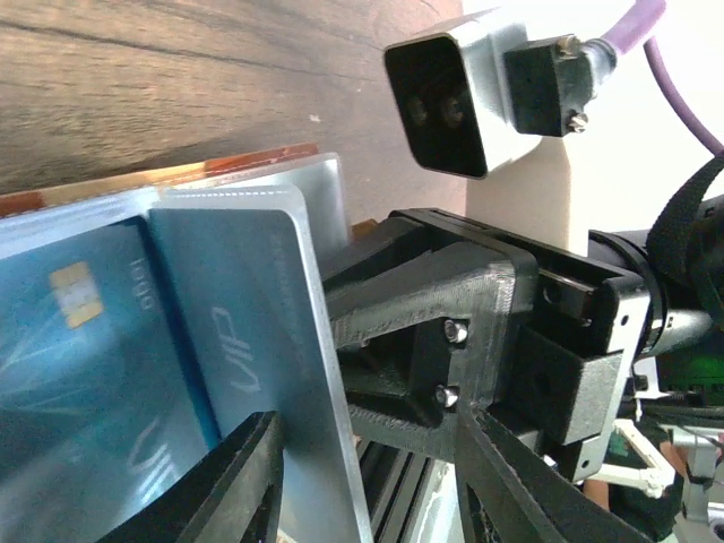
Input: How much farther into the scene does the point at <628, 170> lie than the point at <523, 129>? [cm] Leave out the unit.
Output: 49.0
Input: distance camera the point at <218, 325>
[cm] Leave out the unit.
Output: 9.4
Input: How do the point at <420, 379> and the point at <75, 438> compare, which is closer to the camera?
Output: point at <75, 438>
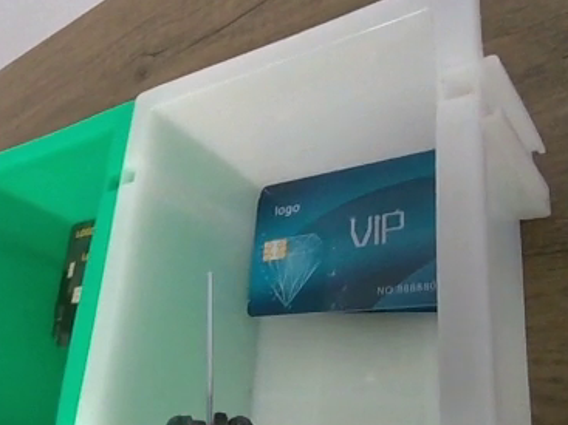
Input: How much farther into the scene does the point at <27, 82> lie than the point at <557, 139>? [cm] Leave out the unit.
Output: 25.1
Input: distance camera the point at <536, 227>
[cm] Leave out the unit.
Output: 20.8
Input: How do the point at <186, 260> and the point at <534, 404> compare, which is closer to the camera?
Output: point at <534, 404>
